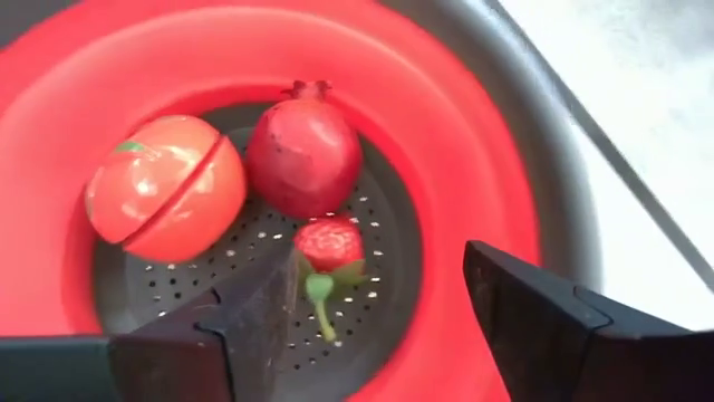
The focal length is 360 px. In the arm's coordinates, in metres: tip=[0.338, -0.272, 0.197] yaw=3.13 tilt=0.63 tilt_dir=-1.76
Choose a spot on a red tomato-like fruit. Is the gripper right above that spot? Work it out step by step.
Red tomato-like fruit: pixel (304, 154)
Going straight down, the gripper lands at: (365, 271)
Gap right in the picture ≈ -0.027 m
Gap up in the picture ≈ 0.040 m
Picture right, in the arm's axes = (cos(yaw), sin(yaw)) = (cos(3.13), sin(3.13)) = (-1.000, 0.012)
Picture up, in the arm's axes = (-sin(yaw), cos(yaw)) = (-0.012, -1.000)
Move = gap right * picture right + gap up * picture up = -0.027 * (-1.000, 0.012) + 0.040 * (-0.012, -1.000) = (0.027, -0.040) m
Target = tip + move = (0.338, -0.272) + (0.027, -0.040) = (0.365, -0.312) m
Length of the move = sqrt(0.027^2 + (-0.040)^2) = 0.048 m
Lined up (within 0.02 m)? 0.048 >= 0.02, so no
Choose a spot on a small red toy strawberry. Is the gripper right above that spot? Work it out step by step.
Small red toy strawberry: pixel (328, 239)
Going straight down, the gripper lands at: (365, 271)
Gap right in the picture ≈ -0.016 m
Gap up in the picture ≈ 0.012 m
Picture right, in the arm's axes = (cos(yaw), sin(yaw)) = (cos(3.13), sin(3.13)) = (-1.000, 0.012)
Picture up, in the arm's axes = (-sin(yaw), cos(yaw)) = (-0.012, -1.000)
Move = gap right * picture right + gap up * picture up = -0.016 * (-1.000, 0.012) + 0.012 * (-0.012, -1.000) = (0.016, -0.012) m
Target = tip + move = (0.338, -0.272) + (0.016, -0.012) = (0.354, -0.284) m
Length of the move = sqrt(0.016^2 + (-0.012)^2) = 0.02000 m
Lined up (within 0.02 m)? 0.02000 >= 0.02, so no
